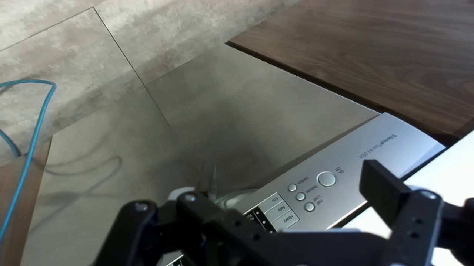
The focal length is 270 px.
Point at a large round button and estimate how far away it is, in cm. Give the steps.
Location: (326, 178)
Edge pixels: (317, 178), (335, 178)
Size in the image = 335 - 317 = 18 px
Real size: about 2.2 cm
Depth = focal length * real size / size in the image = 270 * 2.2 / 18 = 33.0 cm
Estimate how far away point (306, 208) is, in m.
0.32
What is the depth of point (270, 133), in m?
0.46
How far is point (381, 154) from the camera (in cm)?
34.6
